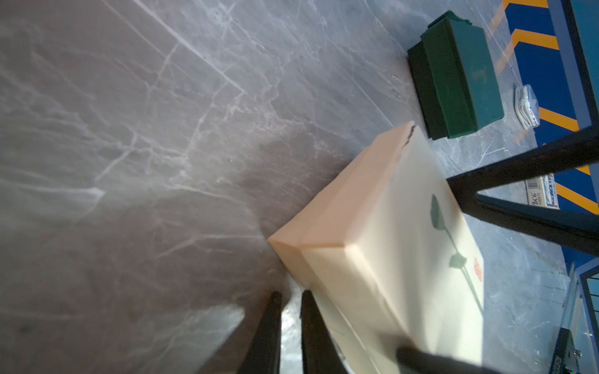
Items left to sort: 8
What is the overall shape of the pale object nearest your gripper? A rectangular box
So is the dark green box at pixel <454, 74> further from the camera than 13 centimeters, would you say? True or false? True.
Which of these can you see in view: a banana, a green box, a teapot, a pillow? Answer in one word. Box
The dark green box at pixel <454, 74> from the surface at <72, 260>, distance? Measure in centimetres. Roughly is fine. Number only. 24
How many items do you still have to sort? 8 items
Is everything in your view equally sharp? No, parts of the view look soft and blurry, especially close to the camera.
